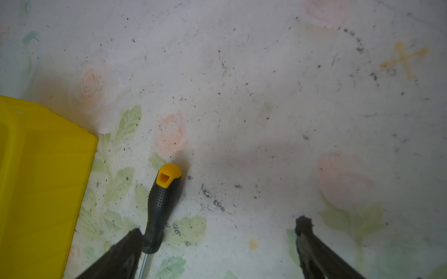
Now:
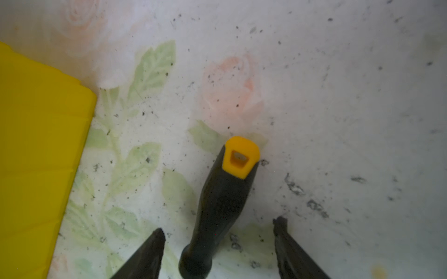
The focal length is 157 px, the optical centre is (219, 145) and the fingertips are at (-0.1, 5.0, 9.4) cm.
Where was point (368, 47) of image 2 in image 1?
[238, 109]
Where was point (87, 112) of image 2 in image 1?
[92, 149]
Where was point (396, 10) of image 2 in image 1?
[250, 88]
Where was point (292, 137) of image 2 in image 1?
[203, 162]
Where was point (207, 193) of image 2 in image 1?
[151, 198]
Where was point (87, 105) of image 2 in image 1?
[92, 144]
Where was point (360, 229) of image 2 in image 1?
[242, 217]
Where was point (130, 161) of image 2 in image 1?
[117, 179]
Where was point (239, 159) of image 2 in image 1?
[165, 177]
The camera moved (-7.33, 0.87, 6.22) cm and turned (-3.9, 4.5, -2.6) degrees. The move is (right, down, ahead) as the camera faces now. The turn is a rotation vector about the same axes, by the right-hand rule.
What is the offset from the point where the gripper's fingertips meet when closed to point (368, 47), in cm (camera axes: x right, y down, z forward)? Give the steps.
In image 1: (238, 109)
Lens distortion: small
With the camera's turn undone = (238, 109) rotated by (3.9, -4.5, 2.6) degrees = (228, 98)
Shift in x = 228 - 368 = -140 px
Pixels from centre = 228 - 219 = 9 px
Depth = (focal length * move right - pixels from centre * move ahead) / shift = (157 * (-7.33) - 9 * 6.22) / (-140) = (-1150.81 - 55.98) / (-140) = -1206.79 / (-140) = 8.6 cm
Right of the camera: about 8.2 cm
Down from the camera: about -5.1 cm
From the fingertips = (right, down, depth) - fingertips = (8.2, -5.1, 8.6) - (-0.1, 5.0, 9.4) = (8.3, -10.1, -0.8) cm
Between the fingers? no
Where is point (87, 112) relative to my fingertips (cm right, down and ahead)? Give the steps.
In image 1: (92, 149)
Lens distortion: small, but non-square pixels can throw off triangulation
Depth by eye: about 12.7 cm
Right of the camera: about -10.7 cm
Down from the camera: about -2.5 cm
From the fingertips = (right, down, depth) - fingertips = (-10.7, -2.5, 12.7) - (-0.1, 5.0, 9.4) = (-10.6, -7.5, 3.3) cm
Between the fingers? no
